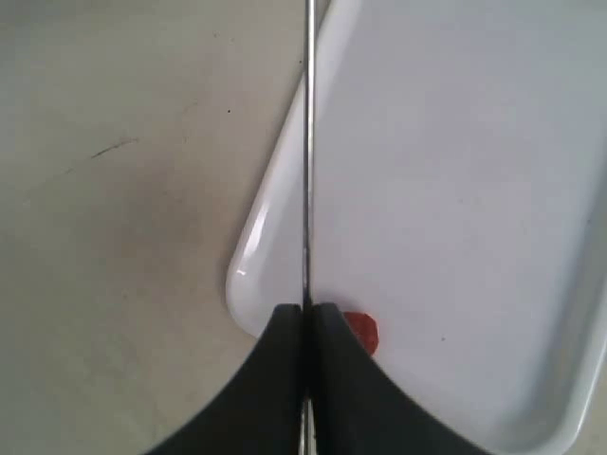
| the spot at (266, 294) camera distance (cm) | 27.8 |
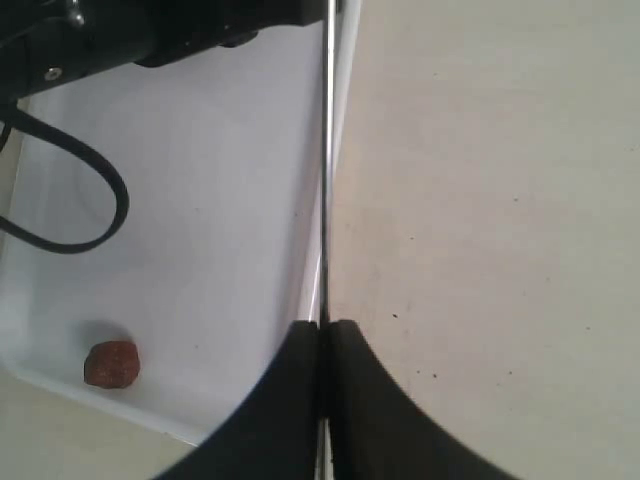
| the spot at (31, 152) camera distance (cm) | 28.1 |
